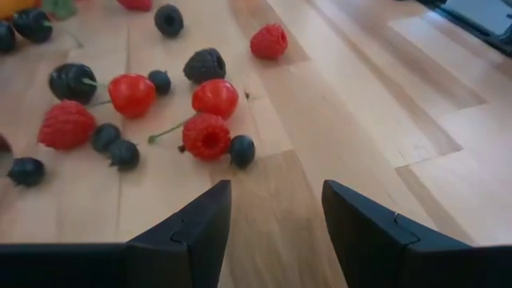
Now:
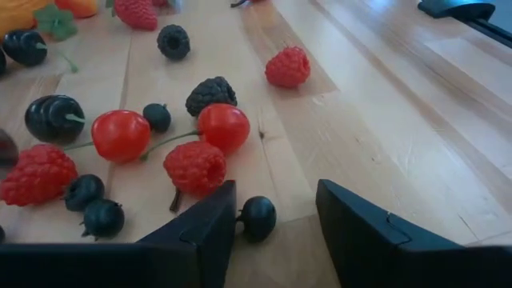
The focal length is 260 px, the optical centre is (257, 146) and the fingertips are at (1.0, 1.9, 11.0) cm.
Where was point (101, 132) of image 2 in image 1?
[115, 91]
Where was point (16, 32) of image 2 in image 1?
[24, 11]
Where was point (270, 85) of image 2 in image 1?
[254, 56]
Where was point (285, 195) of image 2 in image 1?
[267, 141]
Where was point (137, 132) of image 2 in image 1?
[145, 92]
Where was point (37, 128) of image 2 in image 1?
[59, 89]
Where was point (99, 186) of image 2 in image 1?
[117, 132]
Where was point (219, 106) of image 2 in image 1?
[213, 80]
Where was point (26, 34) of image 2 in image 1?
[33, 12]
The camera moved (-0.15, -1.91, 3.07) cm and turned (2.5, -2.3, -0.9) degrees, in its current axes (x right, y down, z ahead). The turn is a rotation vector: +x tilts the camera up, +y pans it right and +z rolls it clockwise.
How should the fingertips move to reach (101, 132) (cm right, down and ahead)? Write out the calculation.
Match in image 1: (115, 91)
Lens distortion: small
With the camera's turn undone = (115, 91) rotated by (-2.5, 2.3, 0.9) degrees = (130, 102)
Disparity in y = 102 - 132 = -30 px
Pixels from centre = 102 - 146 = -44 px
Depth = (focal length * move down - pixels from centre * move ahead) / disparity = (260 * (-1.91) - (-44) * 3.07) / (-30) = (-496.6 - (-135.08)) / (-30) = -361.52 / (-30) = 12.1 cm
Right of the camera = (x - centre x) * depth / focal length = (101 - 257) * 12.1 / 260 = -7.3 cm
Down from the camera = (y - centre y) * depth / focal length = (132 - 146) * 12.1 / 260 = -0.7 cm
Offset = (right, down, depth) - fingertips = (-7.3, -0.7, 12.1) - (1.0, 1.9, 11.0) = (-8.3, -2.6, 1.1) cm
Between the fingers? no
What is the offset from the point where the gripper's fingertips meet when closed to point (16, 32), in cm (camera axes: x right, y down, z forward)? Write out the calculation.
Match in image 1: (24, 11)
Lens distortion: small
With the camera's turn undone = (24, 11) rotated by (-2.5, 2.3, 0.9) degrees = (49, 26)
Disparity in x = 49 - 16 = 33 px
Pixels from centre = 49 - 257 = -208 px
Depth = (focal length * move right - pixels from centre * move ahead) / disparity = (260 * (-0.15) - (-208) * 3.07) / 33 = (-39 - (-638.56)) / 33 = 599.56 / 33 = 18.2 cm
Right of the camera ≈ -17.1 cm
Down from the camera ≈ -8.1 cm
Offset = (right, down, depth) - fingertips = (-17.1, -8.1, 18.2) - (1.0, 1.9, 11.0) = (-18.1, -10.0, 7.2) cm
Between the fingers? no
